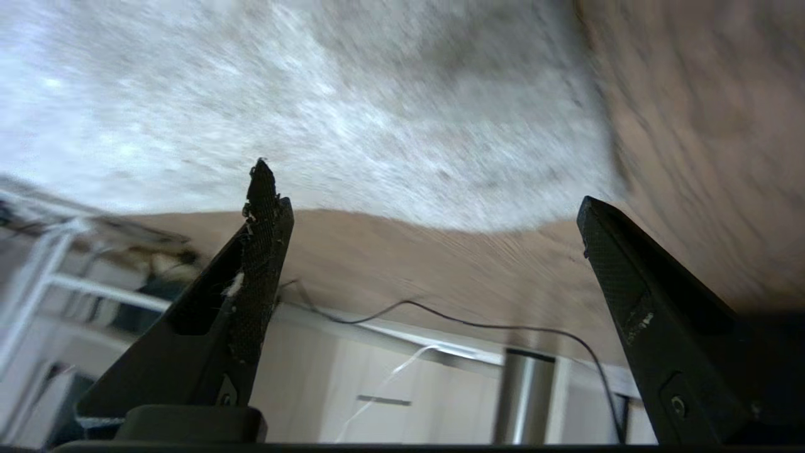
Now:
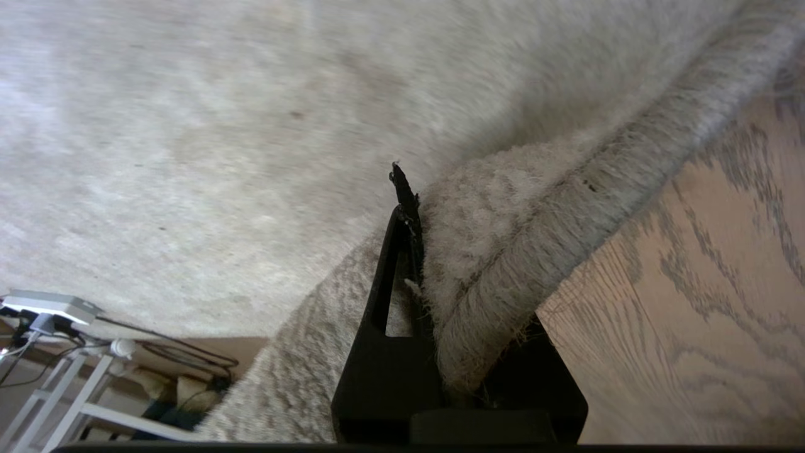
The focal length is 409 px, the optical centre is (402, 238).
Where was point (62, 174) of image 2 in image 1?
out of view
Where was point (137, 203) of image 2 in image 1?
out of view
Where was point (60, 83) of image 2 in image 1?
out of view
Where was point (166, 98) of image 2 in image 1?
out of view
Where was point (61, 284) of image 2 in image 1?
out of view
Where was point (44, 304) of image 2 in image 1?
out of view
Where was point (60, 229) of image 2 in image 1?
out of view
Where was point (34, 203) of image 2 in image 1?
out of view
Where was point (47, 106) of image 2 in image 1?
out of view
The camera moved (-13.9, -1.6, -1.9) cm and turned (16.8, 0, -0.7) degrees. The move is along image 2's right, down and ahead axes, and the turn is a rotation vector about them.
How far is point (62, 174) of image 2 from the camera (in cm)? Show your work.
In image 1: out of view, so can't triangulate
Depth ~ 36.4 cm
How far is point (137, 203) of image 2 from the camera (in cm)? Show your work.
In image 1: out of view, so can't triangulate
Depth ~ 37.7 cm
